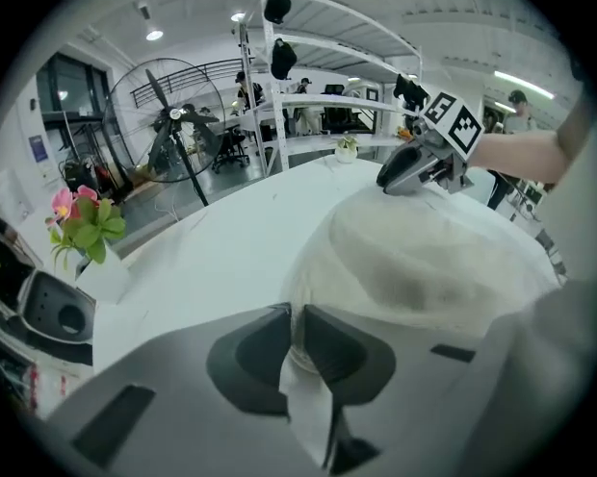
**Question:** Say the depth of the spot at (272, 287).
A. 131 mm B. 60 mm
**Answer:** A.

**Question:** distance from camera to the cloth @ (421, 263)?
A. 135 mm B. 261 mm
**Answer:** A.

**Question:** Depth estimate for the spot at (164, 276), please.
A. 73 mm B. 142 mm
**Answer:** B.

**Question:** If you stretched a string from the cloth @ (421, 263) straight to the spot at (417, 219), how long would it be?
A. 170 mm B. 81 mm
**Answer:** B.

**Question:** Seen from the camera, which is farther off, the spot at (241, 139) or the spot at (251, 305)?
A. the spot at (251, 305) B. the spot at (241, 139)
**Answer:** B.

